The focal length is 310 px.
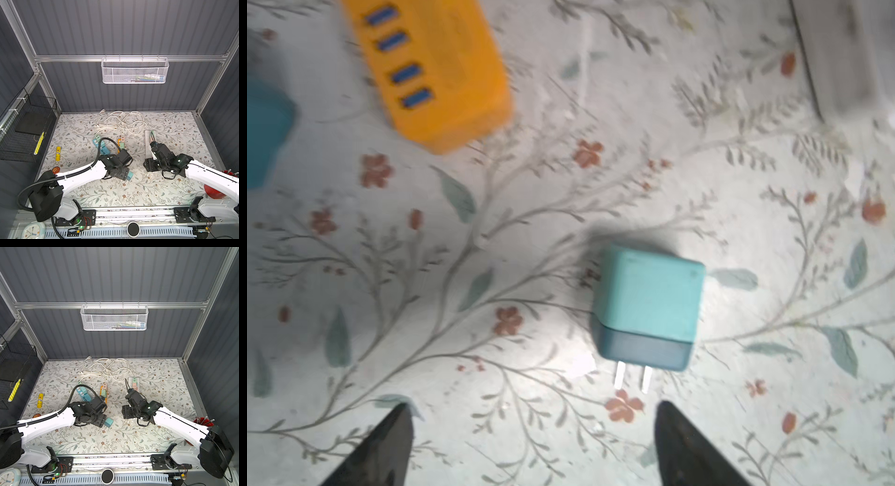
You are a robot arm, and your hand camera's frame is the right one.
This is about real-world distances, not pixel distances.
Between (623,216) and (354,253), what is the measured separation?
13.6 cm

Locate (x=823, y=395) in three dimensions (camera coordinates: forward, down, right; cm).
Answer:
(18.3, 7.4, 13.0)

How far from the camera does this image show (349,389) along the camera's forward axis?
0.503ft

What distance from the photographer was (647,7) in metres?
0.153

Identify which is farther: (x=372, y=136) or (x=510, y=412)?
(x=510, y=412)

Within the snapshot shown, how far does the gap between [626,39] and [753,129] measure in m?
0.074

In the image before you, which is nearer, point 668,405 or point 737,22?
point 668,405

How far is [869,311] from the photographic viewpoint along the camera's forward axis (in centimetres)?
18.1

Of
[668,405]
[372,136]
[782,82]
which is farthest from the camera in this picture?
[782,82]

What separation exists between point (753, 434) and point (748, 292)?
0.072m

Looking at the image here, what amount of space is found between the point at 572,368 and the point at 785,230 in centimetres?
12.5

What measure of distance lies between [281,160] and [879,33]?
26.2 centimetres

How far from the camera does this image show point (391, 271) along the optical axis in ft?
0.493

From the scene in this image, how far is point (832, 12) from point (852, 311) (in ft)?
0.432

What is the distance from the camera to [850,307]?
0.179 meters

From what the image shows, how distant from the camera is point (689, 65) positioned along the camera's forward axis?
158 millimetres

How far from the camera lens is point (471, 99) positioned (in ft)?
0.391

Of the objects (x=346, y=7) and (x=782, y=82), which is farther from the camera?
(x=782, y=82)

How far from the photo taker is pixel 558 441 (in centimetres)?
16.9

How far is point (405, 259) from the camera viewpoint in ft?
0.494

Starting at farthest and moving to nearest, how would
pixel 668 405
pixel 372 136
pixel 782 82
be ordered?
pixel 782 82 → pixel 372 136 → pixel 668 405

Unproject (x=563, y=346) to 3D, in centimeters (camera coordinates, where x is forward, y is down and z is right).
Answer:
(16.5, 5.0, -0.5)

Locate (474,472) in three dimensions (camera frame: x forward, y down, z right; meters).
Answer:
(0.166, 0.116, -0.052)
